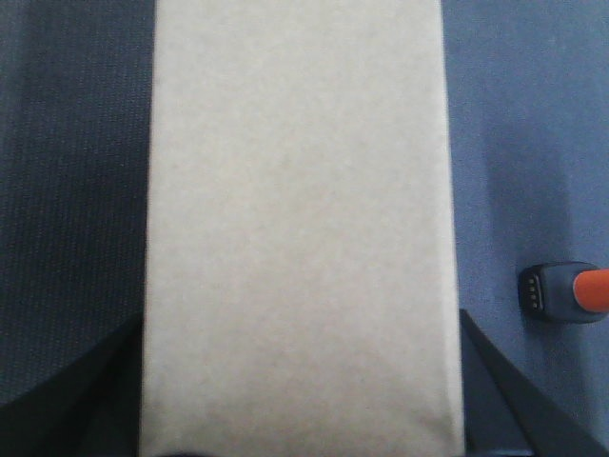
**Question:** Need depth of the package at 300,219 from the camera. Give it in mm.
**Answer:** Approximately 79 millimeters

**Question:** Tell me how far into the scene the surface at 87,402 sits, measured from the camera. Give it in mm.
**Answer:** Approximately 73 millimeters

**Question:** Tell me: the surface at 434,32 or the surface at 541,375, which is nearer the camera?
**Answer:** The surface at 434,32

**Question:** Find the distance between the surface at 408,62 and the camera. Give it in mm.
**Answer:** Approximately 82 millimeters

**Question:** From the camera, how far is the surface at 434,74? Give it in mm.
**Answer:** Approximately 82 millimeters

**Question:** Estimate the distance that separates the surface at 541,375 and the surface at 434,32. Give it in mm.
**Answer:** Approximately 289 millimeters

